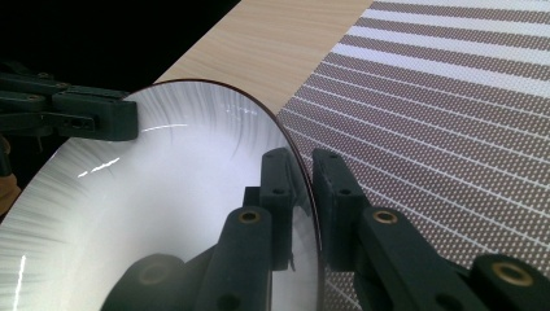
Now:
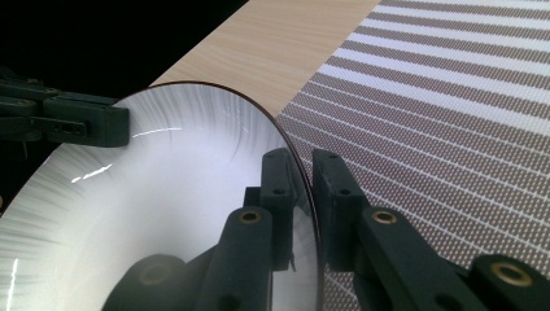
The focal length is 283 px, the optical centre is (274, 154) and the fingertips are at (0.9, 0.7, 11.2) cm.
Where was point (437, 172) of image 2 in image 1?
[439, 165]
